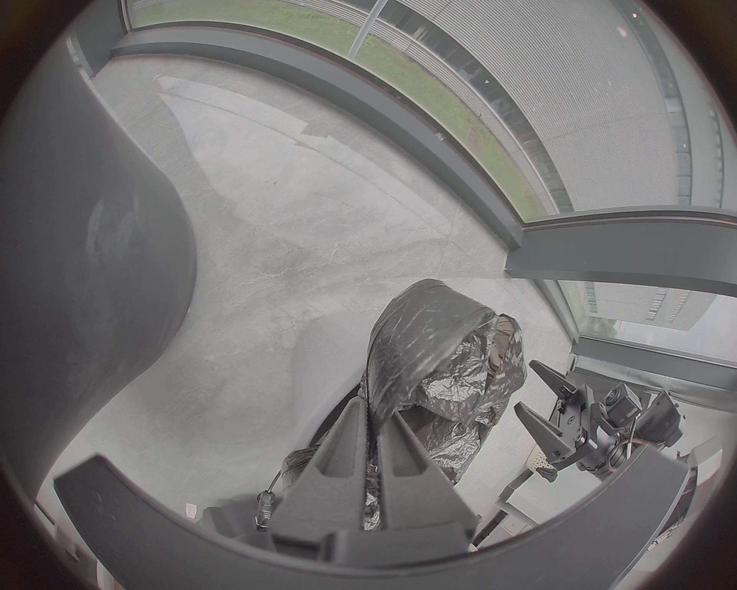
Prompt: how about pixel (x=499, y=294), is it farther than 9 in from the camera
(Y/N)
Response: Y

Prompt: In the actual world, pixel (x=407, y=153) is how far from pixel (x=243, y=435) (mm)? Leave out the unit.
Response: 654

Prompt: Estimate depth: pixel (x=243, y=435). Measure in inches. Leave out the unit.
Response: 11.3

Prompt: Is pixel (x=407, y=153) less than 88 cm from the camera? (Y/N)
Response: Y

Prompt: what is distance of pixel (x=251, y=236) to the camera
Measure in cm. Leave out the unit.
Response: 27.1

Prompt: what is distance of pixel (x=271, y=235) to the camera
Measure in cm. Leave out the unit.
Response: 28.3

